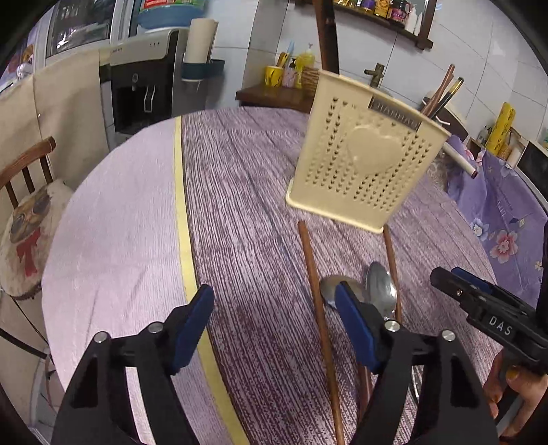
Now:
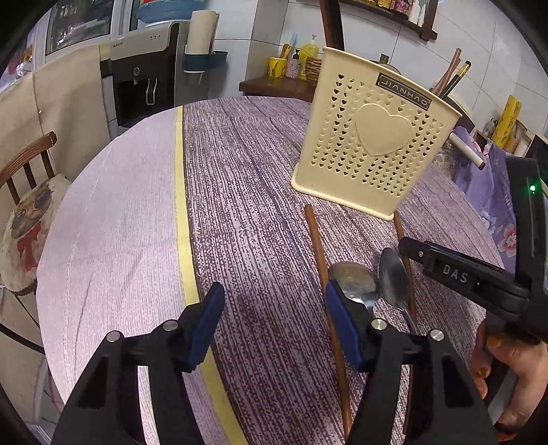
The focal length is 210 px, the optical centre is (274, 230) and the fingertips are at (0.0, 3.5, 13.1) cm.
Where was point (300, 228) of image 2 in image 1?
[294, 243]
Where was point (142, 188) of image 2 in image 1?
[144, 201]
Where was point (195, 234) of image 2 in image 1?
[196, 249]
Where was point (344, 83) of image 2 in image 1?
[337, 106]
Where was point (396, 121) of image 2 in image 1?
[386, 142]
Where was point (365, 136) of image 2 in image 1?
[356, 156]
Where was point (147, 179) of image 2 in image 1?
[148, 192]
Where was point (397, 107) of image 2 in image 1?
[388, 128]
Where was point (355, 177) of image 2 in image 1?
[346, 194]
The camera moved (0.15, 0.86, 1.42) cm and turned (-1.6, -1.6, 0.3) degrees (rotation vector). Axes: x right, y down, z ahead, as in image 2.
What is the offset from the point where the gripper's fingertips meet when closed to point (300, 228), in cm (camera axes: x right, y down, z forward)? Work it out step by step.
In image 1: (294, 243)
Lens distortion: small
With the camera's turn undone = (294, 243) rotated by (1.6, 1.6, -0.3) degrees = (300, 237)
Parallax in y = 237 - 228 = 9 px, too small to triangulate
Depth by eye ≈ 19.2 cm
Right of the camera = (x - centre x) * depth / focal length = (300 - 274) * 19.2 / 210 = 2.4 cm
Down from the camera = (y - centre y) * depth / focal length = (228 - 230) * 19.2 / 210 = -0.2 cm
From the fingertips = (right, down, depth) - fingertips = (2.4, -0.2, 19.2) - (0.0, 3.5, 13.1) = (2.4, -3.7, 6.1) cm
Would closing now pinch that exact spot? no
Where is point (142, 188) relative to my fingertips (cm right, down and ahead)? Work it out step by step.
In image 1: (144, 201)
Lens distortion: too large to triangulate
Depth by eye ≈ 19.0 cm
Right of the camera ≈ -14.1 cm
Down from the camera ≈ -4.5 cm
From the fingertips = (right, down, depth) - fingertips = (-14.1, -4.5, 19.0) - (0.0, 3.5, 13.1) = (-14.1, -8.0, 5.9) cm
Would closing now pinch that exact spot? no
